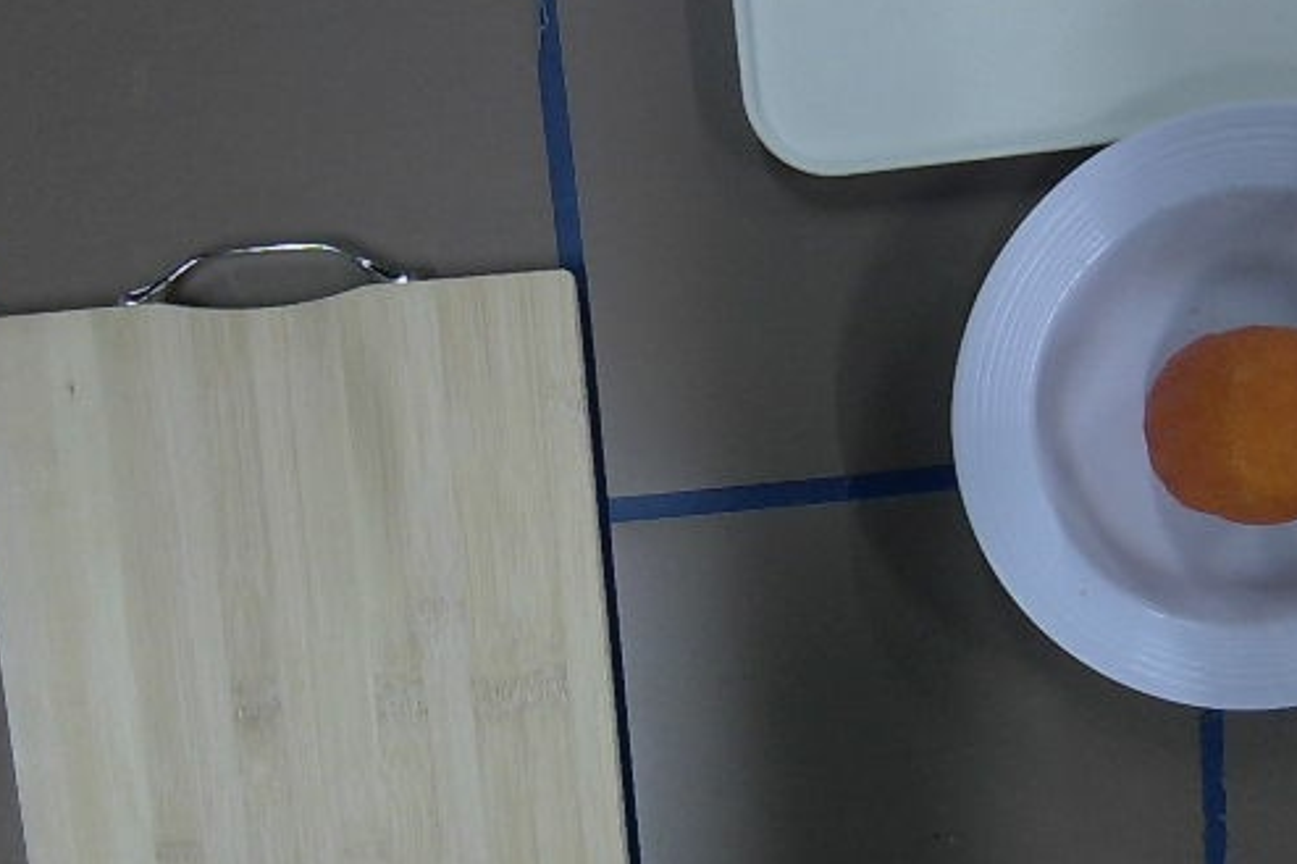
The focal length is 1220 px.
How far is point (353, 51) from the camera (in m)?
0.471
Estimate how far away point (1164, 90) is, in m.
0.466
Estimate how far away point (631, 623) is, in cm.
49.4
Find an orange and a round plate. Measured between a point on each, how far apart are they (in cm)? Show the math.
Orange: pixel (1261, 410), depth ≈ 41.0 cm
Round plate: pixel (1295, 214), depth ≈ 45.0 cm
Difference in the image plane ≈ 8.4 cm
Depth difference = 45.0 - 41.0 = 4.0 cm
Total distance = √(difference in the image plane² + depth difference²) = √(8.4² + 4.0²) = 9.3 cm
